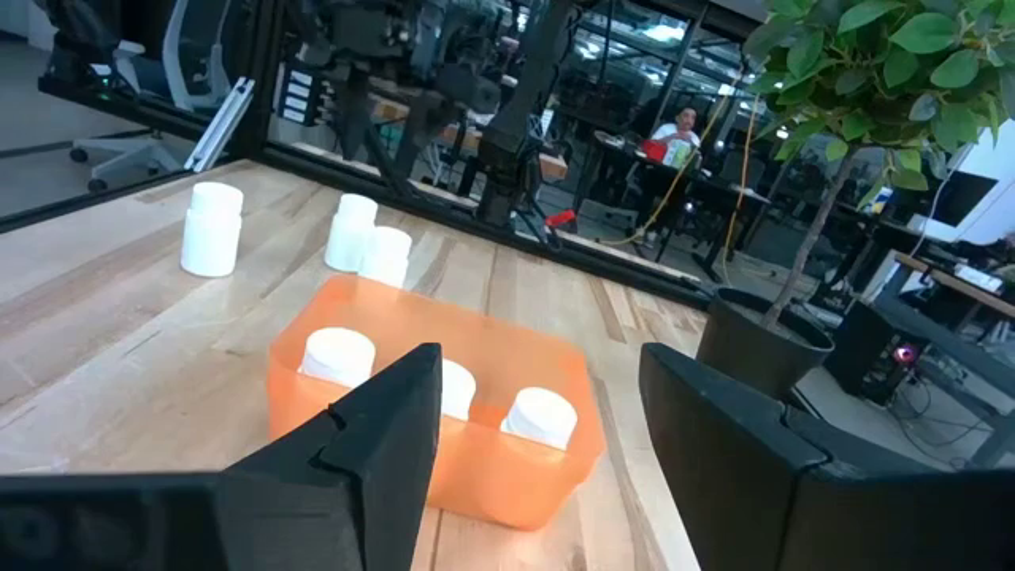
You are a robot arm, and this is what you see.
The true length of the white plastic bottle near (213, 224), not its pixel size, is 0.077 m.
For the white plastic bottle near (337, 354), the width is 0.034 m.
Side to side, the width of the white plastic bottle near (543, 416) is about 0.037 m.
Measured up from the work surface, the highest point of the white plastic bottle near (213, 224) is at 0.070 m.
